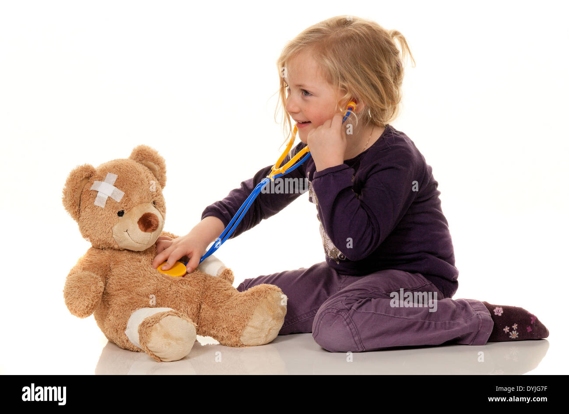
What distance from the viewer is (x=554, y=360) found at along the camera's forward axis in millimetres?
1145

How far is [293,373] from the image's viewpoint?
1054 mm

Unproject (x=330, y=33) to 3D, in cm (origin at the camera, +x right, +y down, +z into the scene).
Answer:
(9, -35, 128)

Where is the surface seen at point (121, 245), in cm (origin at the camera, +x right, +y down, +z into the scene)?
(-31, 7, 119)

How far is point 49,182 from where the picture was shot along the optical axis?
2.36 metres

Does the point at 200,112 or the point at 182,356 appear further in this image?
the point at 200,112

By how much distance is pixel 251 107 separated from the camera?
2350 millimetres

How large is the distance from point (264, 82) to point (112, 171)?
3.97 feet

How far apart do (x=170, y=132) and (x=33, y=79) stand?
1.87ft

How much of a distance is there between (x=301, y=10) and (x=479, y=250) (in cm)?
106

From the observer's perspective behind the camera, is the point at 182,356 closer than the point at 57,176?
Yes

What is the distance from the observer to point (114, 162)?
1212 millimetres

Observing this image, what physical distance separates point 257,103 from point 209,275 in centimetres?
119

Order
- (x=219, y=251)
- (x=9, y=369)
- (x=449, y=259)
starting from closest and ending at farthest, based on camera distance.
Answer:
(x=9, y=369)
(x=449, y=259)
(x=219, y=251)

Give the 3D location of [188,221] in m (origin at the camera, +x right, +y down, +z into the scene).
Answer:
(-0.34, 0.05, 2.24)

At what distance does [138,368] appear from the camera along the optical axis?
42.3 inches

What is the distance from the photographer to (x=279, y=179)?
1.52 meters

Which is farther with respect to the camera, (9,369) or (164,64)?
(164,64)

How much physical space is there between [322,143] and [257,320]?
358 millimetres

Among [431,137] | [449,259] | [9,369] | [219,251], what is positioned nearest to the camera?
[9,369]

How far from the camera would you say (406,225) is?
131cm

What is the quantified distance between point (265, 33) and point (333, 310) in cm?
143

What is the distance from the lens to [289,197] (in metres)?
1.52
